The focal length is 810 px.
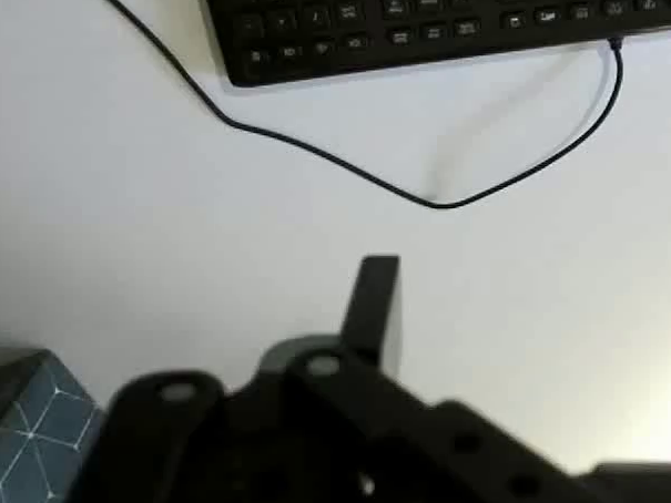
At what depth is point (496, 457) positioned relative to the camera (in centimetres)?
8.9

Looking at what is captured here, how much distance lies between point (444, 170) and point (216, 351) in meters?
0.228

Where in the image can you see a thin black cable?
(434, 205)

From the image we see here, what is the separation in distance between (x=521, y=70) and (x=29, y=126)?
31.0 cm

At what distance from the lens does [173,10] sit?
0.486 m

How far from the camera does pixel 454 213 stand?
0.540 meters

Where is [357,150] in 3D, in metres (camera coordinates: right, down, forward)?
(0.015, -0.065, 0.523)

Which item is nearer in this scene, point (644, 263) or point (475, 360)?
point (644, 263)

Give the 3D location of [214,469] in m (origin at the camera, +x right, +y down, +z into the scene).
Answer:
(-0.015, 0.028, 0.111)

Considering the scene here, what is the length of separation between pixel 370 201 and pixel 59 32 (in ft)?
0.695

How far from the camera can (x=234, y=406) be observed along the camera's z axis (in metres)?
0.118

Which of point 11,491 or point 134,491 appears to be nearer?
point 134,491

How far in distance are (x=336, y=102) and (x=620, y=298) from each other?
0.806 feet

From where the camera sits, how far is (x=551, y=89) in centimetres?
48.2

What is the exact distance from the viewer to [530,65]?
1.562 feet

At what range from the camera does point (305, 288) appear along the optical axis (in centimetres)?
58.9

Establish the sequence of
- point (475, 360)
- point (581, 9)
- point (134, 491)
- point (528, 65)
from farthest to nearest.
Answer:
point (475, 360)
point (528, 65)
point (581, 9)
point (134, 491)

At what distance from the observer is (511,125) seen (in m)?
0.499
